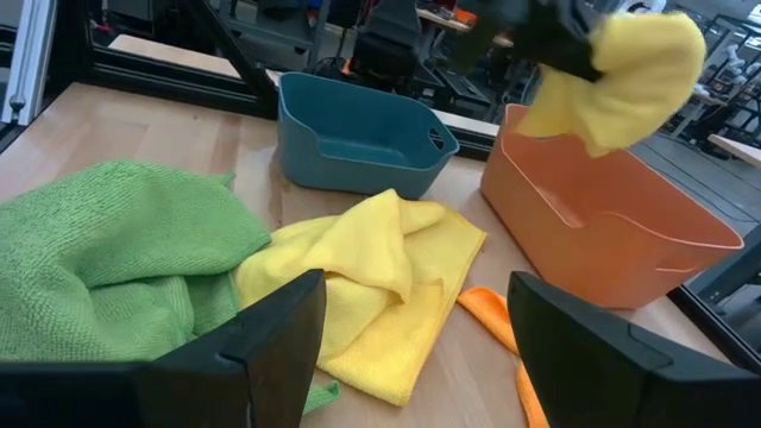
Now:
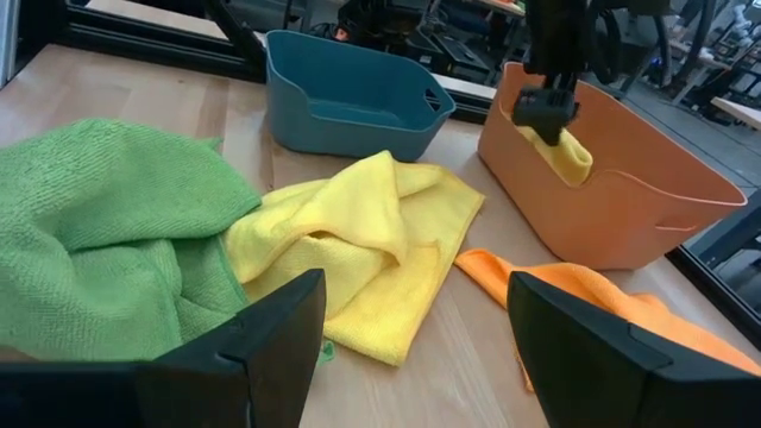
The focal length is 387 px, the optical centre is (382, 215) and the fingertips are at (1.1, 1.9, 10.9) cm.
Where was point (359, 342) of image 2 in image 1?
[364, 382]
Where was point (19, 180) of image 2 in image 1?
[48, 221]
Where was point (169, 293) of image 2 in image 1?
[181, 330]
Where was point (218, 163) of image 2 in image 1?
[231, 201]
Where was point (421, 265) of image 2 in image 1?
[425, 304]
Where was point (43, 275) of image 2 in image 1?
[66, 314]
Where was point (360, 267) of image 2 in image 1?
[366, 306]
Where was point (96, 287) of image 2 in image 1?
[114, 324]
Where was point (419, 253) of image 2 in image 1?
[422, 291]
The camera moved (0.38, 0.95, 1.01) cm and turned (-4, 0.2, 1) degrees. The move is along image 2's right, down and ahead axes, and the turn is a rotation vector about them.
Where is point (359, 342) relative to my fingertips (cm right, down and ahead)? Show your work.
Same point in image 1: (364, 382)
Lens distortion: small
Corrected for the turn = (364, 382) rotated by (4, -0.2, -1) degrees = (366, 351)
Parallax in y = 351 − 342 = 9 px, too small to triangulate
Estimated depth ≈ 24.5 cm
Right of the camera = (x − centre x) × depth / focal length = (359 − 382) × 24.5 / 387 = -1.5 cm
Down from the camera = (y − centre y) × depth / focal length = (342 − 215) × 24.5 / 387 = 8.0 cm
From the fingertips = (right, down, depth) − fingertips = (-1.5, 8.0, 24.5) − (1.1, 1.9, 10.9) = (-2.6, 6.1, 13.6) cm
Between the fingers? no
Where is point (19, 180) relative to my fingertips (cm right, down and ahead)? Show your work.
Same point in image 1: (48, 221)
Lens distortion: small
Corrected for the turn = (48, 221) rotated by (4, -0.2, -1) degrees = (45, 200)
Parallax in x = 45 − 19 = 26 px
Pixels from centre = 45 − 382 = -337 px
Depth = (focal length × move right − pixels from centre × move ahead) / parallax = (387 × 0.38 − (-337) × 1.01) / 26 = (147.06 − (-340.37)) / 26 = 487.43 / 26 = 18.7 cm
Right of the camera ≈ -17.8 cm
Down from the camera ≈ -1.8 cm
From the fingertips = (right, down, depth) − fingertips = (-17.8, -1.8, 18.7) − (1.1, 1.9, 10.9) = (-18.9, -3.7, 7.8) cm
Between the fingers? no
